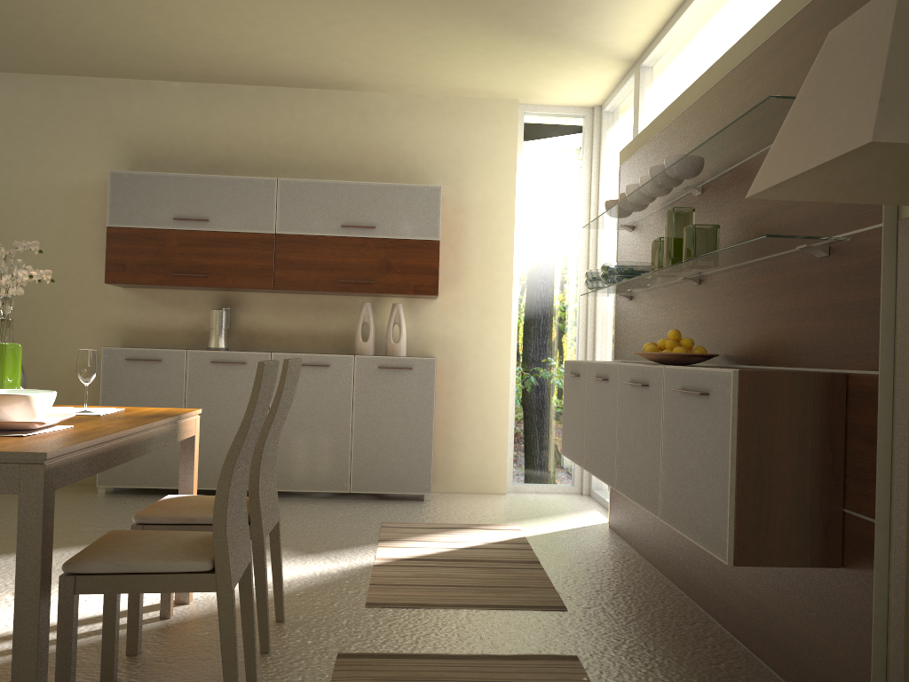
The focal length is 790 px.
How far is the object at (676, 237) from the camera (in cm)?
331.7
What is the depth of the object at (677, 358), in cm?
323.9
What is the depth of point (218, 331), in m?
5.581
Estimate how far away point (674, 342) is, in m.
3.186
